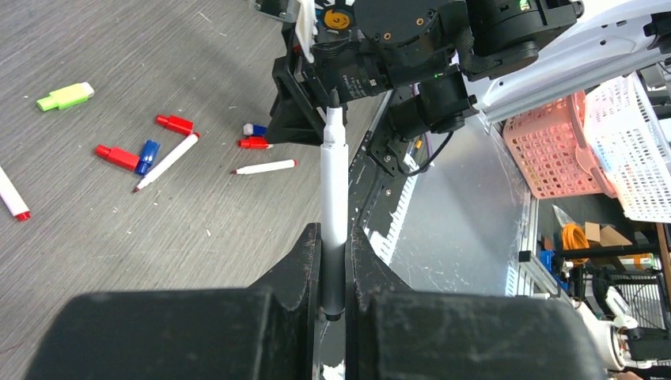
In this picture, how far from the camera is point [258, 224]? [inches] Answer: 15.3 in from the camera.
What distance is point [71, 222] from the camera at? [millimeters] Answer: Point [71, 222] sits about 280 mm away.
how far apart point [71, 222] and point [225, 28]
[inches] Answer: 10.9 in or so.
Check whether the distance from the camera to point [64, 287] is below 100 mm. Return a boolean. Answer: false
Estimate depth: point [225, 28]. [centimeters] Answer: It's roughly 41.8 cm from the lens.
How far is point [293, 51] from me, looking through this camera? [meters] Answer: The camera is 0.297 m from point [293, 51].
